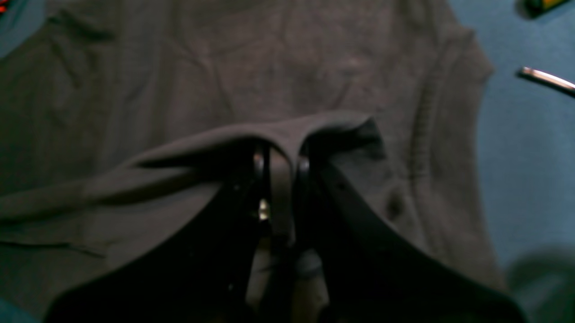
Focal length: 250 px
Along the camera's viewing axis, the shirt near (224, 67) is 6.2 inches out.
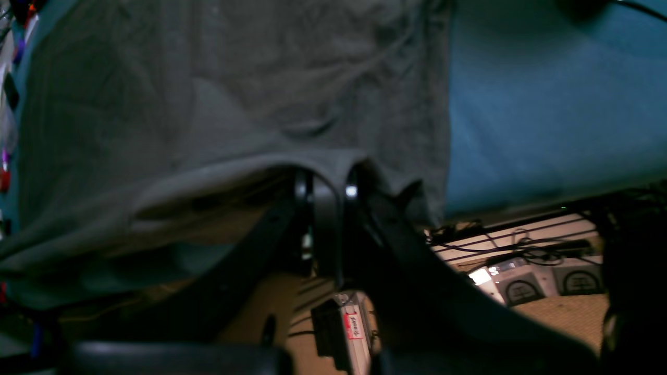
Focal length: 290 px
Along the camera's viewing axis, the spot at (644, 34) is 5.3 inches out.
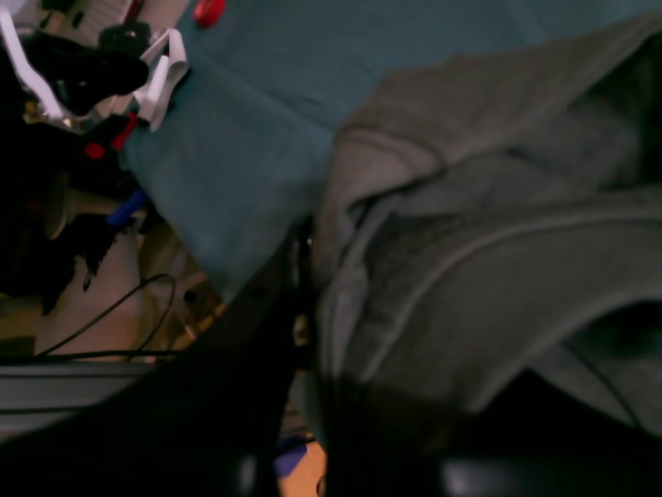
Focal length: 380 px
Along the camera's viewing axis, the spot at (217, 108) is 16.2 inches out.
